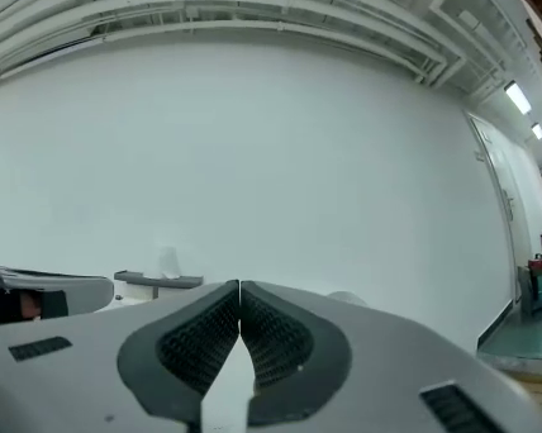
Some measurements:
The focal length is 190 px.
Q1. So how far away from us is pixel column 264, row 139 in this picture?
A1. 872 millimeters

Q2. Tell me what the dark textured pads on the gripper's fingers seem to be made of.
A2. They seem to be made of black rubber or a similar soft plastic.

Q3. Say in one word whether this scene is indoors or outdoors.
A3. Indoors

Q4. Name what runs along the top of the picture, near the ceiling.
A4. White pipes

Q5. Let me know the depth of the point located at column 156, row 284.
A5. 551 millimeters

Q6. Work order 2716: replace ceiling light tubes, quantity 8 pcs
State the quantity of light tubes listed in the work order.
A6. The work order lists 8 pcs of ceiling light tubes.

